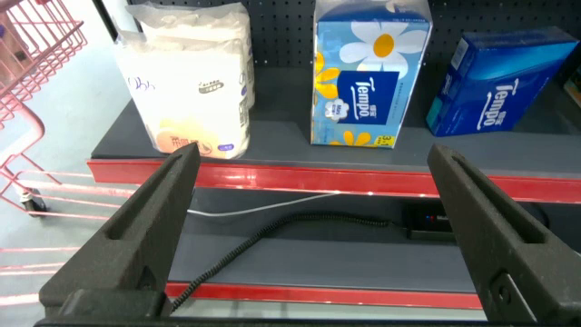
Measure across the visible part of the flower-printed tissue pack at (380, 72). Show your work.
Real size ≈ 13.1 cm
Edge pixels: (314, 71), (416, 74)
Size in pixels = √((416 − 314)² + (74 − 71)²) = 102 px
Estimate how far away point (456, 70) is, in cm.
43.3
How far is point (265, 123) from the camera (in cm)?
52.3
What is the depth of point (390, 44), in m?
0.356
